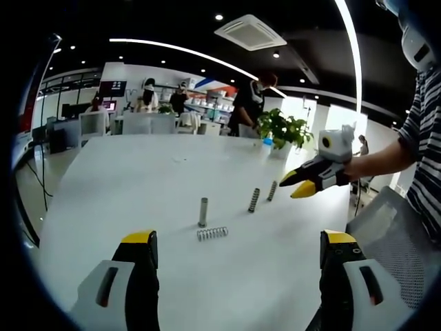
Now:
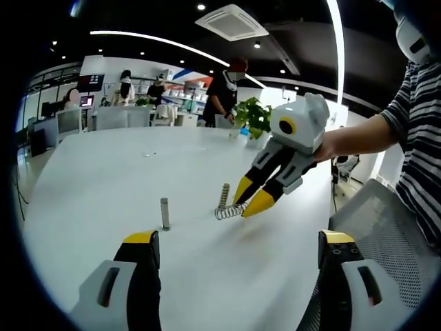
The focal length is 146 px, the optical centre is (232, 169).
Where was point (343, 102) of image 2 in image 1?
[362, 110]
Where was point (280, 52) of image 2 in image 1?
[299, 61]
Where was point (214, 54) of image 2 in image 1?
[234, 64]
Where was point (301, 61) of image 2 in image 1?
[320, 70]
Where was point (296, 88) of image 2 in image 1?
[316, 97]
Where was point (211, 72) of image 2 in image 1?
[232, 81]
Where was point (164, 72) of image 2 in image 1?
[186, 80]
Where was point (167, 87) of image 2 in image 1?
[189, 95]
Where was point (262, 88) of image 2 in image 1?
[283, 98]
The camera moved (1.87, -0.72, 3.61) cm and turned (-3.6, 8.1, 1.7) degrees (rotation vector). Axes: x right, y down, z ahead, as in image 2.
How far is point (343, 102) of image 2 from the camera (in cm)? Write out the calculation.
Same point in image 1: (362, 110)
Lens distortion: too large to triangulate
Estimated depth ≈ 317.7 cm
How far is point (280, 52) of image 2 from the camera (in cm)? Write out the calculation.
Same point in image 1: (299, 61)
Lens distortion: too large to triangulate
Estimated depth ≈ 240.4 cm
